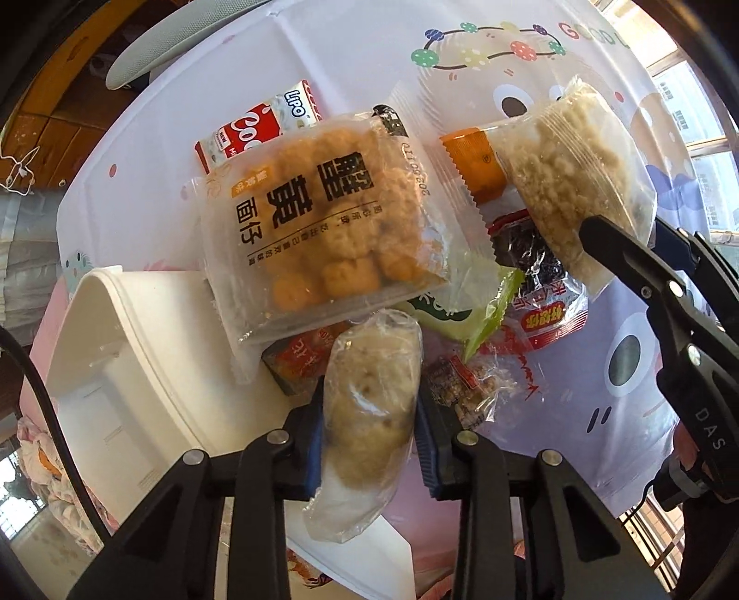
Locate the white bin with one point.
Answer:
(115,369)

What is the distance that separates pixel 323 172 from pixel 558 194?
0.319 feet

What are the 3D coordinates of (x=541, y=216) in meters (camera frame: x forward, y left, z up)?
(0.105, -0.077, 0.043)

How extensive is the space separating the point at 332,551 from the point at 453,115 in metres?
0.247

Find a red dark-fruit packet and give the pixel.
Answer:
(545,295)

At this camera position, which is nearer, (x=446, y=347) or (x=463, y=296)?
(x=463, y=296)

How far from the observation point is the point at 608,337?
144 mm

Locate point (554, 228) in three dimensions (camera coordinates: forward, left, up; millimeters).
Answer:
(103, -83, 38)

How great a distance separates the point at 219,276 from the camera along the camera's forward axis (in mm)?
103

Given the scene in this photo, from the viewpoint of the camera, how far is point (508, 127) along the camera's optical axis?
100mm

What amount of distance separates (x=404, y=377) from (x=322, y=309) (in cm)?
3.6

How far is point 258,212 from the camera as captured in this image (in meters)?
0.096

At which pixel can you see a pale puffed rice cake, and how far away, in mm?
[369,406], 88 mm

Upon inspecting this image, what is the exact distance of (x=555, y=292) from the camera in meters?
0.131

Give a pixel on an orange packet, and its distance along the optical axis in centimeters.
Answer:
[475,166], 11.6 centimeters

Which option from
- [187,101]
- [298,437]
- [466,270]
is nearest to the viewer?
[298,437]

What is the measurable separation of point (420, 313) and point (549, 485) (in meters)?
0.089

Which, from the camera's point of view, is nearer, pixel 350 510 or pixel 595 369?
pixel 350 510

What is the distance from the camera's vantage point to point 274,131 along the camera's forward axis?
4.90 inches

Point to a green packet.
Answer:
(466, 309)

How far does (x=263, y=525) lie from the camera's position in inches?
1.73

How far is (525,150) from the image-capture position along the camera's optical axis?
94 mm
